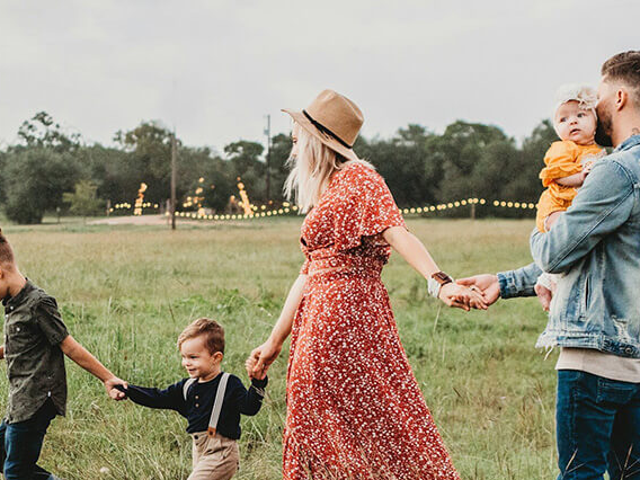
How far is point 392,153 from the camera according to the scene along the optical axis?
5355 centimetres

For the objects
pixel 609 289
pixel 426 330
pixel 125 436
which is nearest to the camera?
pixel 609 289

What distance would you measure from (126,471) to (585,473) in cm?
229

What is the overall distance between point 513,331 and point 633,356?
799 cm

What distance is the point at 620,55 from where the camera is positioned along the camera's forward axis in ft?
10.8

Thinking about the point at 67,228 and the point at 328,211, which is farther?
the point at 67,228

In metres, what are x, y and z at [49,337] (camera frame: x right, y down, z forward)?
(-1.29, 0.46, 3.54)

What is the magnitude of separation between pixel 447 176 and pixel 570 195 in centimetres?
5026

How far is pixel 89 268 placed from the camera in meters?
15.3

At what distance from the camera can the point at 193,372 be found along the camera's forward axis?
143 inches

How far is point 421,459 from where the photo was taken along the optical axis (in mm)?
3457

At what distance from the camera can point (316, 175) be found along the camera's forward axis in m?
3.62

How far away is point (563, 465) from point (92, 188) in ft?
134

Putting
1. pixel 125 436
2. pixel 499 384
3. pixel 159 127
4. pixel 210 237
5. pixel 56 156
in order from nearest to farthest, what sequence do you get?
pixel 125 436, pixel 499 384, pixel 210 237, pixel 56 156, pixel 159 127

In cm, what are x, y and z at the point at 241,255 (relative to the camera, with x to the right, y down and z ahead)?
(-233, 45, 2293)

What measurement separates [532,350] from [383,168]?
136 ft

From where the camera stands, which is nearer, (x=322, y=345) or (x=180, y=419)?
(x=322, y=345)

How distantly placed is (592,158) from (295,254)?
20.4 metres

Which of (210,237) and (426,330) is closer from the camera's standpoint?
(426,330)

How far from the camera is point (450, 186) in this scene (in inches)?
2096

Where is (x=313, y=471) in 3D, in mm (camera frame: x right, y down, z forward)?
(-28, 1042, 3461)

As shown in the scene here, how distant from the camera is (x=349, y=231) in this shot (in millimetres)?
3420

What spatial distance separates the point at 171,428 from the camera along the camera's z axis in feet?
16.7
